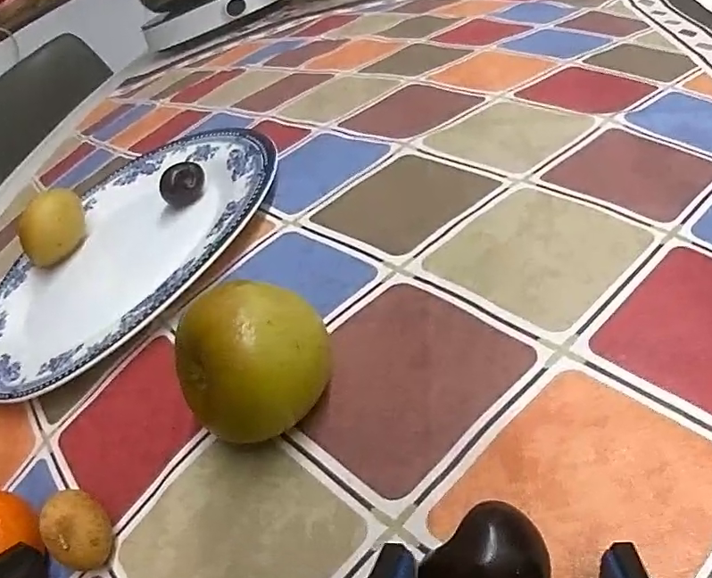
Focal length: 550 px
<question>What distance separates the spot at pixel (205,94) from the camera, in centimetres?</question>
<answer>51.2 cm</answer>
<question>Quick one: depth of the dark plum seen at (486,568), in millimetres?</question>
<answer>102 mm</answer>
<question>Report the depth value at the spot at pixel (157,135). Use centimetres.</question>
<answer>46.3 cm</answer>
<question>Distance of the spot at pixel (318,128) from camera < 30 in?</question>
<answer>Yes</answer>
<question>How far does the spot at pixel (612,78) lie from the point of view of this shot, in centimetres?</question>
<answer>31.3 cm</answer>
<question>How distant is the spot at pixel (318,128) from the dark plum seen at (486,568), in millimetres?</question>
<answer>298 mm</answer>
